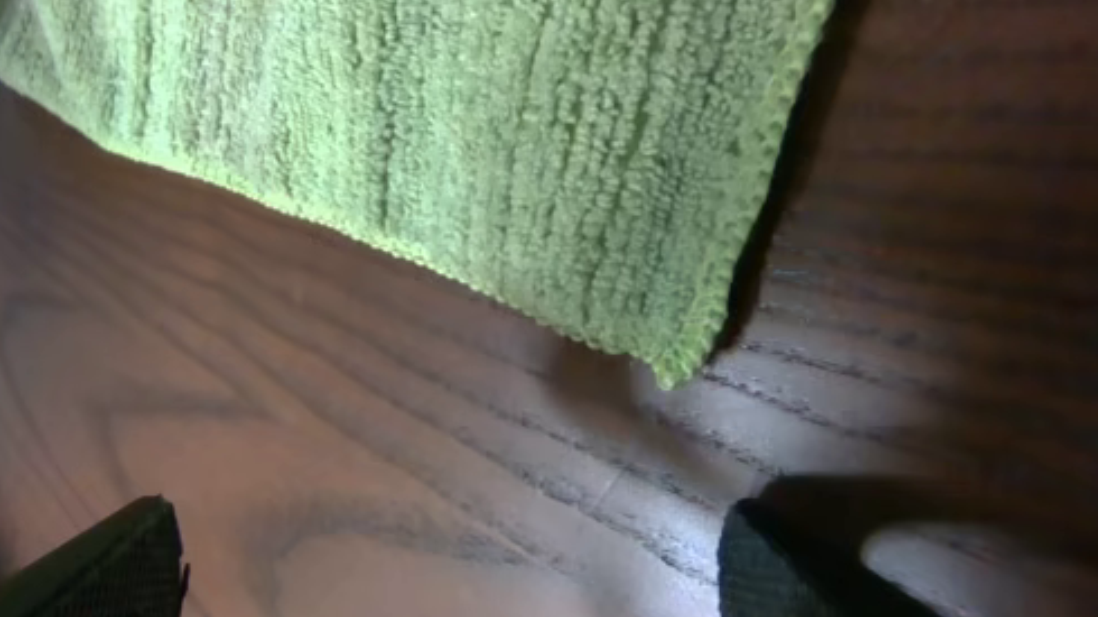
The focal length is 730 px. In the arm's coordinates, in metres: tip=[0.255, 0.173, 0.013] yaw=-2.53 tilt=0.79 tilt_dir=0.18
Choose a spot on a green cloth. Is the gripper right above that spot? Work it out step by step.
Green cloth: pixel (478, 70)
Where the gripper would land: (547, 500)
Error right in the picture ≈ -0.014 m
Error up in the picture ≈ 0.066 m
Picture right, in the arm's axes = (cos(yaw), sin(yaw)) = (cos(-2.53), sin(-2.53)) = (-0.819, -0.574)
Picture up, in the arm's axes = (-sin(yaw), cos(yaw)) = (0.574, -0.819)
Move = error right * picture right + error up * picture up = -0.014 * (-0.819, -0.574) + 0.066 * (0.574, -0.819) = (0.049, -0.046) m
Target = tip + move = (0.255, 0.173) + (0.049, -0.046) = (0.304, 0.127) m
Length of the move = sqrt(0.049^2 + (-0.046)^2) = 0.067 m
Lined up (within 0.02 m)? 0.067 >= 0.02, so no
